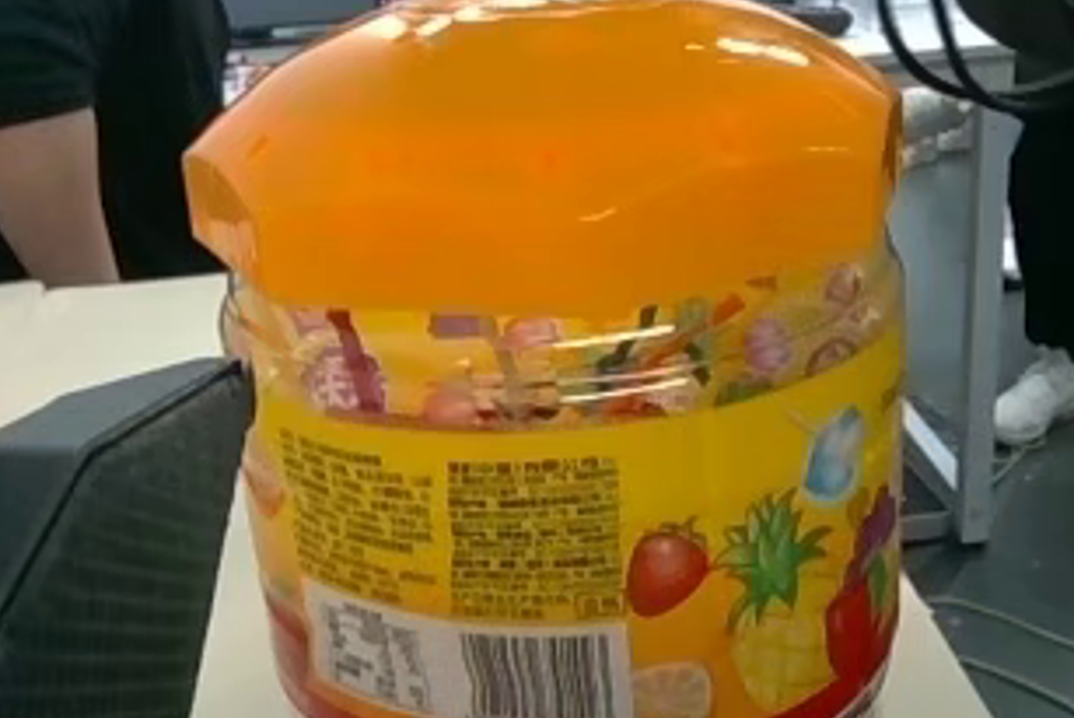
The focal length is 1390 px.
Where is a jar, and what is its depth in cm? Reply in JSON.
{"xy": [568, 309], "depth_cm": 21.6}
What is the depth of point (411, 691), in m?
0.235
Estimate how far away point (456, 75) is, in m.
0.225
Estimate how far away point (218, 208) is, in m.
0.233
